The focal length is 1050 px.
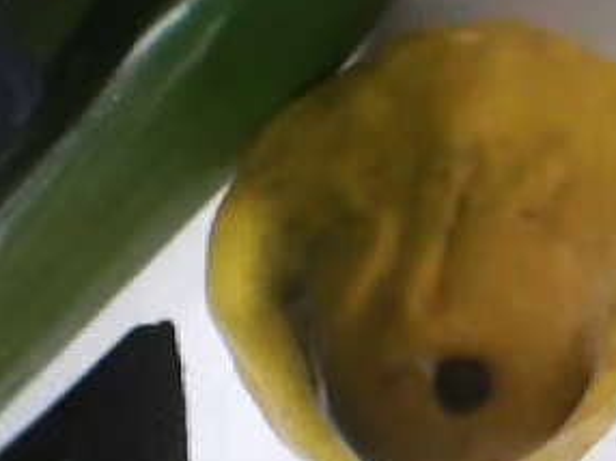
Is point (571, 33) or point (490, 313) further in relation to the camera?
point (571, 33)

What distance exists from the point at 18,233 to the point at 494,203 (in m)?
0.079

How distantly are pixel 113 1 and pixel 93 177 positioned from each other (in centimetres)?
2.7

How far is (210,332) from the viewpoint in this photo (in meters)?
0.218

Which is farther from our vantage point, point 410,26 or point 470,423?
point 410,26

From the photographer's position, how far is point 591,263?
126mm

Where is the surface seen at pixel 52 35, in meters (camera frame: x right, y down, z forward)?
(-0.037, -0.029, 0.159)

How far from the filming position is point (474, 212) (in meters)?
0.131

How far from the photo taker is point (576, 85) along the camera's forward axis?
142 millimetres

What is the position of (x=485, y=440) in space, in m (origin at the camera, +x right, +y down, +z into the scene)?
(0.021, 0.025, 0.124)

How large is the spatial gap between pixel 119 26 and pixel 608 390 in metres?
0.086

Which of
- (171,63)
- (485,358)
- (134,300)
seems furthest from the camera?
(134,300)

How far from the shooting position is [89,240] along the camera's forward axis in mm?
171

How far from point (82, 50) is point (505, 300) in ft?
0.241

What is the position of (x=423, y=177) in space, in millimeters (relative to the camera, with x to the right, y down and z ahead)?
(15, -7, 136)

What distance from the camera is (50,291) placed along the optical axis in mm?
178

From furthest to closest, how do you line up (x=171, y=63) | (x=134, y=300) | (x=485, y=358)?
(x=134, y=300), (x=171, y=63), (x=485, y=358)

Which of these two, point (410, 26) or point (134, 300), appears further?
point (134, 300)

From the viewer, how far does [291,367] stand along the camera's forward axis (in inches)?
5.62

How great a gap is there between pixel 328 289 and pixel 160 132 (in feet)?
0.134

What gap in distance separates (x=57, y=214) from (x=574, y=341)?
84 mm

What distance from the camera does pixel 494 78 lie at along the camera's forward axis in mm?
142

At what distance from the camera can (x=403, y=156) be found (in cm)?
14.0
